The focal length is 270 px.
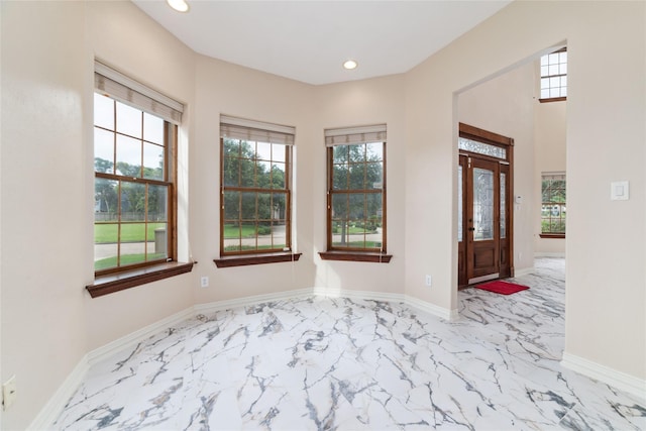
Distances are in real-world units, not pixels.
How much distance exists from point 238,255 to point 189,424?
1966 millimetres

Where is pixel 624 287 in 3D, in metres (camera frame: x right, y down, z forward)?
(1.90, 0.45, 1.68)

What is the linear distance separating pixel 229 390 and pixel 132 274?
1364 millimetres

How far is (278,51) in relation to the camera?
114 inches

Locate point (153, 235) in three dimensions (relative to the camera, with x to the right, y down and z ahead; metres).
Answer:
(-1.70, 0.20, 2.68)

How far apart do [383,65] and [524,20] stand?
138 cm

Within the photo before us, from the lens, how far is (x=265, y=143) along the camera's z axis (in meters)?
3.42

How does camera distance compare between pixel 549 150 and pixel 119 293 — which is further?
pixel 549 150

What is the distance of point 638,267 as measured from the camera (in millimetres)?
1622

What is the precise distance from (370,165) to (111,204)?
2.82 metres

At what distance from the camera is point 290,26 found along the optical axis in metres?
2.51

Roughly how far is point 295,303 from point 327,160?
1910 millimetres

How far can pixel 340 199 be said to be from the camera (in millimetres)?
3650

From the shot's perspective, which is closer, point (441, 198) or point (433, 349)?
point (433, 349)

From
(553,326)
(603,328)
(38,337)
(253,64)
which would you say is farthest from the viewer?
(253,64)

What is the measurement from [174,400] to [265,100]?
3062 mm

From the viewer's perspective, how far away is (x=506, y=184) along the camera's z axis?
15.0 ft

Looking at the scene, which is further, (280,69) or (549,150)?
(549,150)

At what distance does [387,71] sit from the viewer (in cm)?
329

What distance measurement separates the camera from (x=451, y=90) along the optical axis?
2.78 metres

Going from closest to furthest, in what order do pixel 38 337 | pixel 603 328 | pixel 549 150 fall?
pixel 38 337 < pixel 603 328 < pixel 549 150

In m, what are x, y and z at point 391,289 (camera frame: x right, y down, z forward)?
(0.87, 0.94, 3.40)

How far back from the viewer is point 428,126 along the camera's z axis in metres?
3.06
